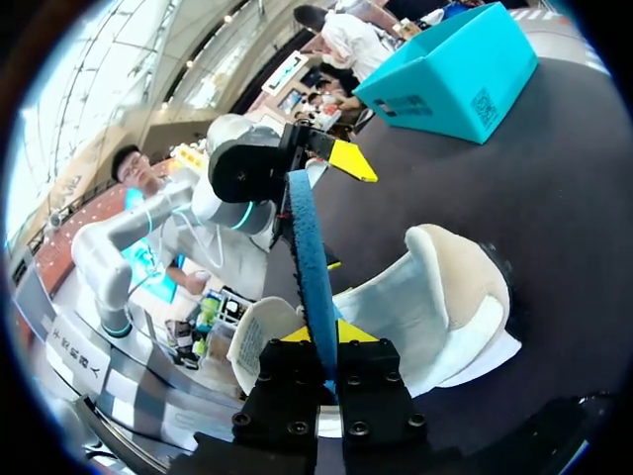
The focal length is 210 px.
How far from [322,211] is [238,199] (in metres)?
0.378

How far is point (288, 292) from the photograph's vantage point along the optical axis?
19.53 inches

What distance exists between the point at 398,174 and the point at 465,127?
0.159 m

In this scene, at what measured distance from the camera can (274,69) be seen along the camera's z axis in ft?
15.156

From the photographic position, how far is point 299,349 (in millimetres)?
80

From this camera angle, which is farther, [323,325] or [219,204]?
[219,204]

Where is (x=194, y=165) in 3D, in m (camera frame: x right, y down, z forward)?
(-3.274, -1.872, 3.982)

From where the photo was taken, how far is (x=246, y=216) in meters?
0.374

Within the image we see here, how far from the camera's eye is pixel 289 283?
51.5cm

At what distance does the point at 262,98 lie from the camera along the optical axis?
514.6cm

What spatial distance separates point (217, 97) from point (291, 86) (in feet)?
7.897

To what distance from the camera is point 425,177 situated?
0.933ft

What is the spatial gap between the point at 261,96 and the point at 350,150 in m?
7.073

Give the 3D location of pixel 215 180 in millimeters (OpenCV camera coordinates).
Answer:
(-116, -63, 179)

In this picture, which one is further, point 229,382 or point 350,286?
point 229,382

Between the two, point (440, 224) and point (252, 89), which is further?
point (252, 89)

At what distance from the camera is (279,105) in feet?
17.310

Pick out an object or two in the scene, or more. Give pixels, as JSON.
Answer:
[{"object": "shoe", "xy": [445, 308]}]
